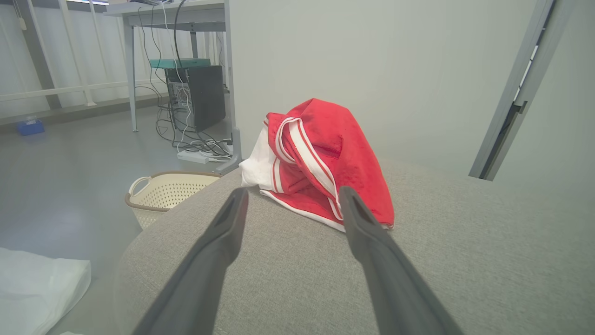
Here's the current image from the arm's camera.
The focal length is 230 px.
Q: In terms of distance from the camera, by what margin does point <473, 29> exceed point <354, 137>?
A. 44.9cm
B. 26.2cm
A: B
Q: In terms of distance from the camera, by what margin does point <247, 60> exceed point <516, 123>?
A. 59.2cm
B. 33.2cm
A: B
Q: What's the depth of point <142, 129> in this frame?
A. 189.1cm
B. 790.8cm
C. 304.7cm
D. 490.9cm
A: A
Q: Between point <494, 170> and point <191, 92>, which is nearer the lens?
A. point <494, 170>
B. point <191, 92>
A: A
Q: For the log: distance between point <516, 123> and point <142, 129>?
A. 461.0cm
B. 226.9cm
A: B
